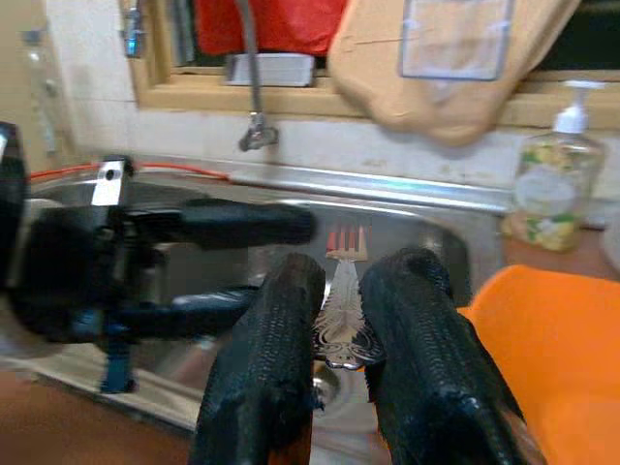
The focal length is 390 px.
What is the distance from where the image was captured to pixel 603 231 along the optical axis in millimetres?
486

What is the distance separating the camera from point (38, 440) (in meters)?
0.215

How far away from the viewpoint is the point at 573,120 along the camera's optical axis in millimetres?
408

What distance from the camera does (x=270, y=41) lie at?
0.655 metres

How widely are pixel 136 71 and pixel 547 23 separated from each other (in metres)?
0.678

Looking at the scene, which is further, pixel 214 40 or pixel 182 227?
pixel 214 40

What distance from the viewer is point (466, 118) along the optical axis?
1.744 ft

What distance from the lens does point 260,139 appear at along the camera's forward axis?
62.3 cm

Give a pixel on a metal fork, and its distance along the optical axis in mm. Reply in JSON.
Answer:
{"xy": [341, 292], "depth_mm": 108}

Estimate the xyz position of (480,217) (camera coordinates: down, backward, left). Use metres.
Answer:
(-0.015, -0.518, -0.228)

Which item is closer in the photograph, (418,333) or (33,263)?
(418,333)

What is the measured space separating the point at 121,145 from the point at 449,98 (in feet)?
2.121

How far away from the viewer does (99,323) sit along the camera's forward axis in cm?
15.3

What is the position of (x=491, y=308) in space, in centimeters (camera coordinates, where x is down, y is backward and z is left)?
(4.8, -23.2, -10.9)

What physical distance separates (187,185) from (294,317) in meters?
0.645

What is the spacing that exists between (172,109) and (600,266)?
0.706 m

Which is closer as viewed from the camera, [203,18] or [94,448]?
[94,448]

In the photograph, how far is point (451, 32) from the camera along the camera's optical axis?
483mm
